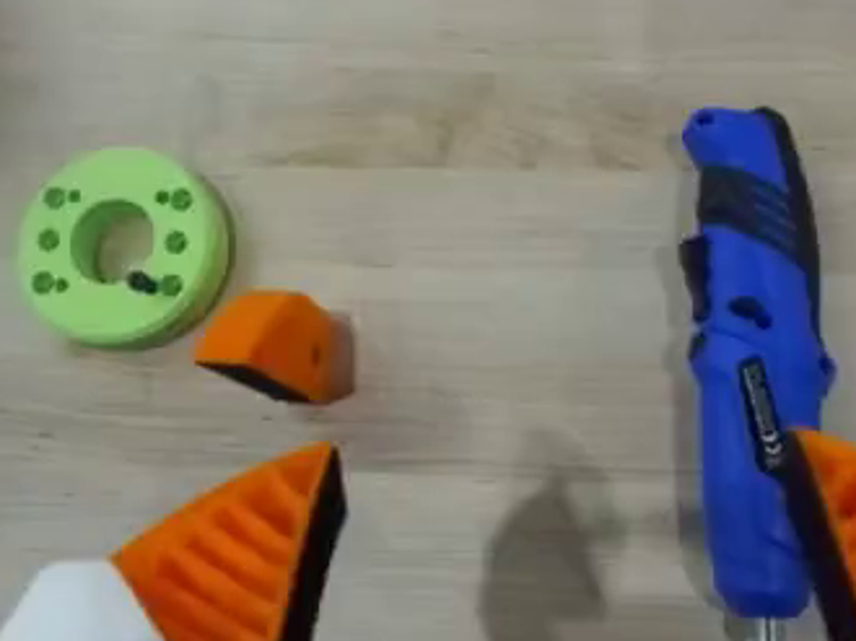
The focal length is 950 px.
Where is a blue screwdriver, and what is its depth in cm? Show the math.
Position in the image: (763, 369)
Edge pixels: (738, 109), (785, 618)
Apparent size = sqrt((785 - 738)**2 + (618 - 109)**2) = 511 px
Physical size ~ 20.0 cm
Depth = focal length * physical size / apparent size = 950 * 20.0 / 511 = 37.2 cm
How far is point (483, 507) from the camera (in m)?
0.398
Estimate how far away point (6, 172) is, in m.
0.439
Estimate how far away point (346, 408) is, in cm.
40.9
